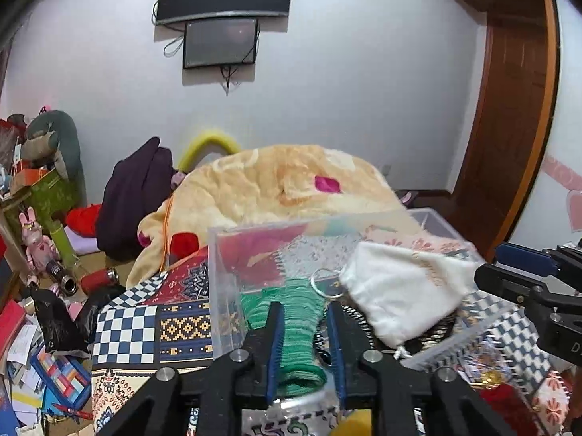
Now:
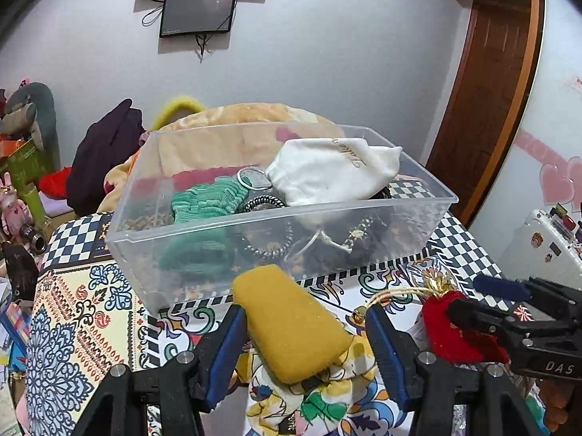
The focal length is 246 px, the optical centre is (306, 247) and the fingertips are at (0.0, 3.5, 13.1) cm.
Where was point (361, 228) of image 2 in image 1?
[434, 339]
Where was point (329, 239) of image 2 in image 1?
[409, 358]
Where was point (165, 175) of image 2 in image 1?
[228, 269]
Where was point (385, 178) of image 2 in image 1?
[462, 297]
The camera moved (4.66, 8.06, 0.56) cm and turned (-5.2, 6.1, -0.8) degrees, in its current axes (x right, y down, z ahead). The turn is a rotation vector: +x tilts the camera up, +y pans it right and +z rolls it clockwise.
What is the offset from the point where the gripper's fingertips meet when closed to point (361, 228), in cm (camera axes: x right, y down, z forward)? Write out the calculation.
Match in image 1: (434, 339)
Lens distortion: too large to triangulate
Depth ≈ 16.6 cm
Right of the camera = (x - centre x) · depth / focal length = (361 - 306) · 16.6 / 246 = 3.7 cm
Down from the camera = (y - centre y) · depth / focal length = (228 - 247) · 16.6 / 246 = -1.3 cm
Offset = (right, down, depth) - fingertips = (3.7, -1.3, 16.6) - (0.0, 3.5, 13.1) = (3.7, -4.8, 3.5) cm
Between the fingers? no
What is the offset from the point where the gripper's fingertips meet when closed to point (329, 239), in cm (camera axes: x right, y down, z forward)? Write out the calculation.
Match in image 1: (409, 358)
Lens distortion: too large to triangulate
Depth ≈ 16.2 cm
Right of the camera = (x - centre x) · depth / focal length = (329 - 306) · 16.2 / 246 = 1.5 cm
Down from the camera = (y - centre y) · depth / focal length = (239 - 247) · 16.2 / 246 = -0.5 cm
Offset = (right, down, depth) - fingertips = (1.5, -0.5, 16.2) - (0.0, 3.5, 13.1) = (1.5, -4.0, 3.1) cm
Between the fingers? no
